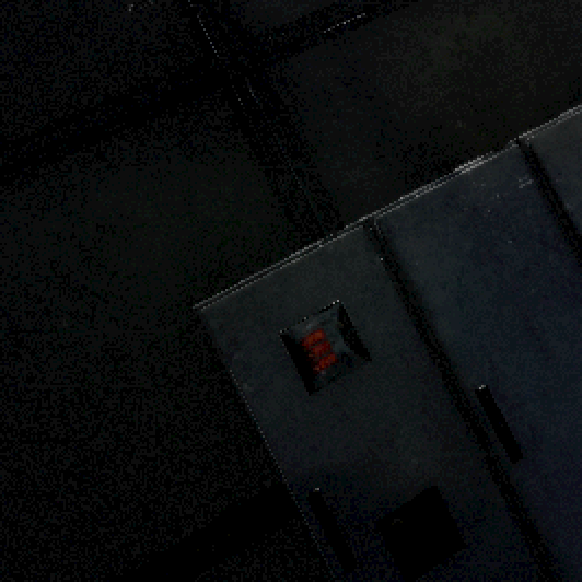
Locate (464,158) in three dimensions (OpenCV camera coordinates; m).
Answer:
(0.87, -0.65, 3.32)

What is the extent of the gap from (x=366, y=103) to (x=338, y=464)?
65.0 inches

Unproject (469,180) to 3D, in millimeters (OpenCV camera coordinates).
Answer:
(706, -432, 2640)

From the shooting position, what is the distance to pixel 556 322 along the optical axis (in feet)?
8.74

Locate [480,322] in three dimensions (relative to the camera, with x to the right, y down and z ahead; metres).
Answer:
(0.74, 0.12, 2.66)

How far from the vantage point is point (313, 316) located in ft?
8.64

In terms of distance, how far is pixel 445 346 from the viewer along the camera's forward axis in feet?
8.74

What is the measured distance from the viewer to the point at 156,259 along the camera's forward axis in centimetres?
333

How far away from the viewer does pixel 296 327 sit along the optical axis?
2.63 meters

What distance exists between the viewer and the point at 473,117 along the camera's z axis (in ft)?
10.9

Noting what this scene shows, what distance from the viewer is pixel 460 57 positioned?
331 centimetres

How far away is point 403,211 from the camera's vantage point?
8.67 feet

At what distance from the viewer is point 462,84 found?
10.9 ft
